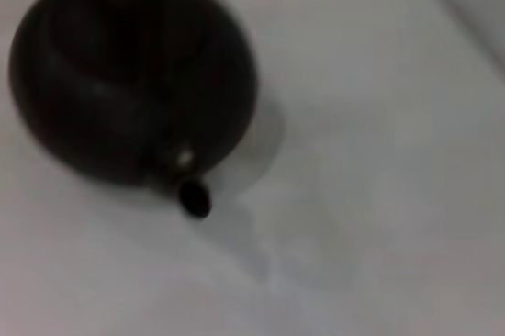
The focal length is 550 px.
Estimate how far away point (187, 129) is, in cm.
25.1
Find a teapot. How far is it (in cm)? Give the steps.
Pixel: (133, 72)
Endpoints: (16, 31), (249, 122)
Size in pixels = √((249 − 16)² + (122 − 31)²) = 250 px
Physical size ≈ 11.6 cm
Distance = focal length × physical size ÷ size in pixels = 550 × 11.6 ÷ 250 = 25.5 cm
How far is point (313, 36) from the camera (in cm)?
36.9
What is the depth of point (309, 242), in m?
0.301
